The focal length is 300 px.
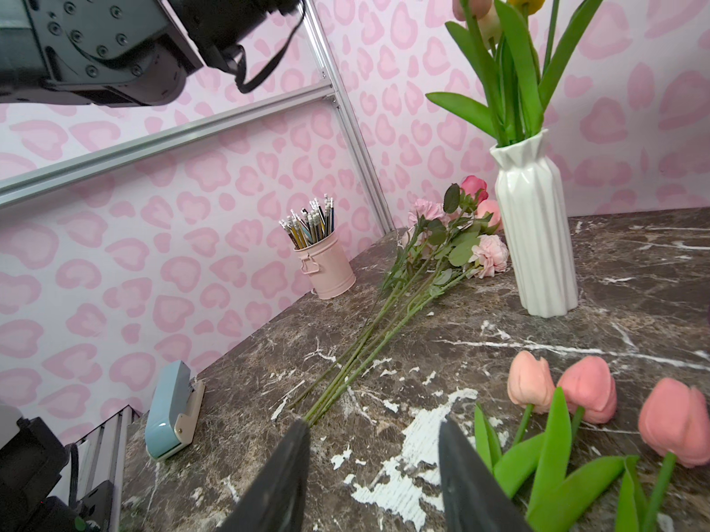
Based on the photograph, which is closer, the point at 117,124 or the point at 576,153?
the point at 576,153

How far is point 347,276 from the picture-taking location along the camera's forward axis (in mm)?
632

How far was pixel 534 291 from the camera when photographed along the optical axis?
31.7 cm

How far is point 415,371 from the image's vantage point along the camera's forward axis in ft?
1.12

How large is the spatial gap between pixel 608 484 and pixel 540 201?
21.0cm

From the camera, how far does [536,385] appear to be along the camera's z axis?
8.96 inches

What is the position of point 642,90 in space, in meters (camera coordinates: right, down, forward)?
(0.396, -0.225, 0.387)

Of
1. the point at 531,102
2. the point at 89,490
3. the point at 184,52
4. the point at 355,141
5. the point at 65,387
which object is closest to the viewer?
the point at 184,52

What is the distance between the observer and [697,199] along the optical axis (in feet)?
1.28

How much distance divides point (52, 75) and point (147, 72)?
5.2cm

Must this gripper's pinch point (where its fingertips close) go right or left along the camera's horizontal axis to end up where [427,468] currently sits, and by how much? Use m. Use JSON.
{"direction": "right", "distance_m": 0.055}

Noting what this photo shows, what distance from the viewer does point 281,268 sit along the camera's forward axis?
76.3 centimetres

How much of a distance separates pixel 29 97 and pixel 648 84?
2.144 feet

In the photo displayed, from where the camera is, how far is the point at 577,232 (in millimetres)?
439

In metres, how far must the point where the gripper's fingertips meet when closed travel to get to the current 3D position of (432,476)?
0.19

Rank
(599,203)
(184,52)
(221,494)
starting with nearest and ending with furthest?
(184,52) < (221,494) < (599,203)

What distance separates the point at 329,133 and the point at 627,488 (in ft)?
2.71

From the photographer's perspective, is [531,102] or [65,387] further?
[65,387]

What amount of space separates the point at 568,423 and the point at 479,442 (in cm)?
6.8

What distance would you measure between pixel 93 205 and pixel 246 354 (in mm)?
371

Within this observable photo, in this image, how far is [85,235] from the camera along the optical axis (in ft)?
1.85

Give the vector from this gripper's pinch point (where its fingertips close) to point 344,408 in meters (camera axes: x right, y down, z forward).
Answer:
(-0.017, 0.103, 0.249)

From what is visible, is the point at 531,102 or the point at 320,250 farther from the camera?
the point at 320,250

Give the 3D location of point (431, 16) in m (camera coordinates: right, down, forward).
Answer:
(0.145, -0.439, 0.554)

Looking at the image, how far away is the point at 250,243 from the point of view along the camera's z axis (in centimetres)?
72.0

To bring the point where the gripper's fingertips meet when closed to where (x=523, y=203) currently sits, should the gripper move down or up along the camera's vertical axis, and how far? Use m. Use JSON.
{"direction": "up", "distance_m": 0.107}

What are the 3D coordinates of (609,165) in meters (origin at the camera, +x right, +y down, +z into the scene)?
(0.405, -0.149, 0.450)
